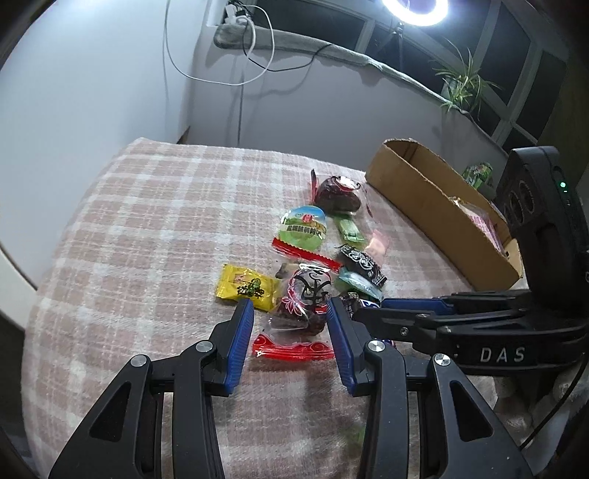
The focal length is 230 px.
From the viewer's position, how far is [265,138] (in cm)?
64.9

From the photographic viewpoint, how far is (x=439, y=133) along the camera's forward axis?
63.8cm

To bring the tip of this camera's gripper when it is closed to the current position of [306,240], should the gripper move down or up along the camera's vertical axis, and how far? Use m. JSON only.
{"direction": "up", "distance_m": 0.038}

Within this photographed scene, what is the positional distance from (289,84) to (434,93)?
0.552 metres

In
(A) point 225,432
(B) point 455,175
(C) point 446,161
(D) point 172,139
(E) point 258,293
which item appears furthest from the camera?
(C) point 446,161

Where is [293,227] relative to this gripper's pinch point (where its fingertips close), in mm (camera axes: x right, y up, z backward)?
(2, 50, -59)

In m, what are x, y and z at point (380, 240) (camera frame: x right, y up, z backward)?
(0.093, 0.005, -0.222)

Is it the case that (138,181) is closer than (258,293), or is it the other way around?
(258,293)

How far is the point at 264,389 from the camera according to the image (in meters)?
0.112

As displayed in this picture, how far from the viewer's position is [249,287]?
0.482 feet

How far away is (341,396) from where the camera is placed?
118 millimetres

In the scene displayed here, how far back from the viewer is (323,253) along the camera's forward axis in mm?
196

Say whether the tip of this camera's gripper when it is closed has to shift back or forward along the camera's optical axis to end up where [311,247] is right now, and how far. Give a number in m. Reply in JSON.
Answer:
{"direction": "forward", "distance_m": 0.050}

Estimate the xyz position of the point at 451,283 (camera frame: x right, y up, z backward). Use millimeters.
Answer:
(191, -45, -216)

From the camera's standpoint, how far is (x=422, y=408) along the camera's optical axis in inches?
2.17

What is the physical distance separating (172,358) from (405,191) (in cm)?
28.6

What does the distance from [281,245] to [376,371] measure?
113 mm

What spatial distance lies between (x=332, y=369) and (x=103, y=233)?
0.209m

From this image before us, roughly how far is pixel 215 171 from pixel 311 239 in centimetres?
13.4

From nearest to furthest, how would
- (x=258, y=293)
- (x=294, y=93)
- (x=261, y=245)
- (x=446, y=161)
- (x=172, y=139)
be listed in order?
1. (x=258, y=293)
2. (x=261, y=245)
3. (x=172, y=139)
4. (x=294, y=93)
5. (x=446, y=161)

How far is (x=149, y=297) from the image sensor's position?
0.130 metres

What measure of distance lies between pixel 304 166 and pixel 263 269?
0.545ft

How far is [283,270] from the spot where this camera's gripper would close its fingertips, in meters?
0.030

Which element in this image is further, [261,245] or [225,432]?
[261,245]

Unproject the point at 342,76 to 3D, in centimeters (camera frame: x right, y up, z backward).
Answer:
(14.7, 48.3, -50.4)

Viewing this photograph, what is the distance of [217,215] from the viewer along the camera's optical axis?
19.2 centimetres

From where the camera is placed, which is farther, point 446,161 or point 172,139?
point 446,161
